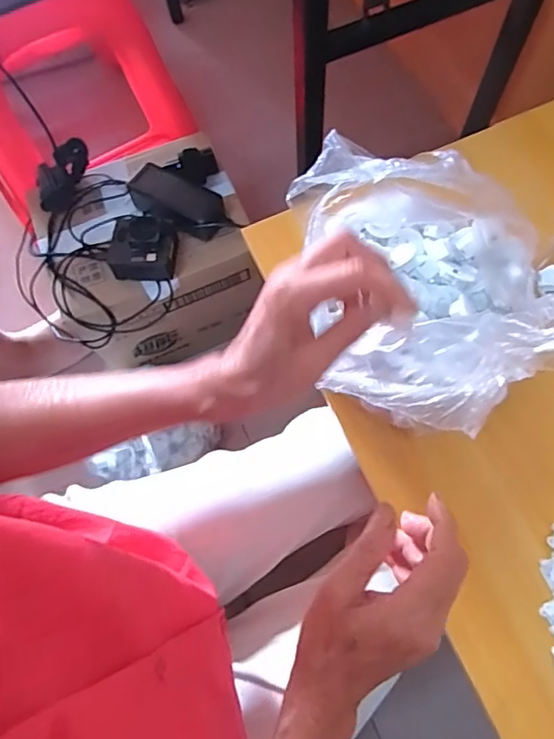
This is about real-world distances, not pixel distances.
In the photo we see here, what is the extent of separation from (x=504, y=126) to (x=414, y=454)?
1.205ft

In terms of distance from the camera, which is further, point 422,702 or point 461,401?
point 422,702

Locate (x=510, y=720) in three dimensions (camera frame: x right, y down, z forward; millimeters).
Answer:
(164, 233, 403)

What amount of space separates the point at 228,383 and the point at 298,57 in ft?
1.674

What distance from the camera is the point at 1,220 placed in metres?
1.354

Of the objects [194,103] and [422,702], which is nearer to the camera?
[422,702]

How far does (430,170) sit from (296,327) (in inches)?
5.70

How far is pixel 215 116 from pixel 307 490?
1.277 metres

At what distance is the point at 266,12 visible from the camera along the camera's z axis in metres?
1.290

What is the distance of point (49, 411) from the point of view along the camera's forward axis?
1.132 feet

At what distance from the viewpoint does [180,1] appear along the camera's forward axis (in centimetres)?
130.9

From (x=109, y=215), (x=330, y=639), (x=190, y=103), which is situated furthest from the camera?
(x=190, y=103)

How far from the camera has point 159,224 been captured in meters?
0.731

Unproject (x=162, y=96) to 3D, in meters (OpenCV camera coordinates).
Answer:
(-0.284, -0.697, 1.278)

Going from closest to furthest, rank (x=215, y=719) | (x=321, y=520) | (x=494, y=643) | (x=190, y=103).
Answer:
(x=215, y=719)
(x=494, y=643)
(x=321, y=520)
(x=190, y=103)

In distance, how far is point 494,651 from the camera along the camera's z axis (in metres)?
0.419

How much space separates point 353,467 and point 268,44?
1.271m

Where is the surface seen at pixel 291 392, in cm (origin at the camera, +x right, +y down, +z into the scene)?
(1.1, 0.8, 31.1)

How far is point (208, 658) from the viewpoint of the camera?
41.2 centimetres

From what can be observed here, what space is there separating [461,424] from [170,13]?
4.709ft

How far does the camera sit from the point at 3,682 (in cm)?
26.5

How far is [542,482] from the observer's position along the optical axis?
43.3cm
